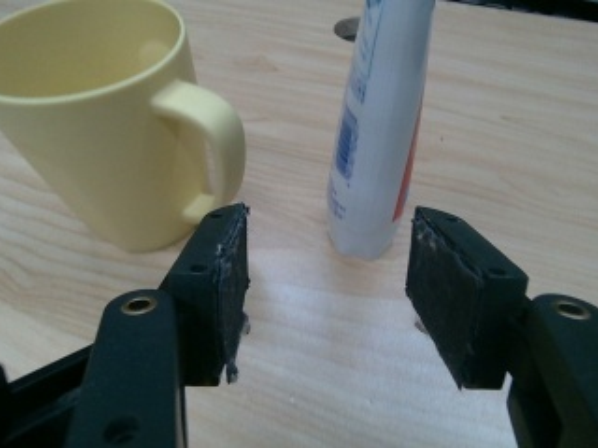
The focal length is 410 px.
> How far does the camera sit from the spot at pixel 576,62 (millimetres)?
327 millimetres from the camera.
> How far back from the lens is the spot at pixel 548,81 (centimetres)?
Looks like 31.1 centimetres.
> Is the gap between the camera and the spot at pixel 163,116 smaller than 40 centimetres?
Yes.
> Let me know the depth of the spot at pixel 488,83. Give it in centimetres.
Its depth is about 31.0 centimetres.
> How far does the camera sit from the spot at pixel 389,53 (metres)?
0.135 metres.
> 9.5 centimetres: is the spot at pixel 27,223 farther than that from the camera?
Yes.
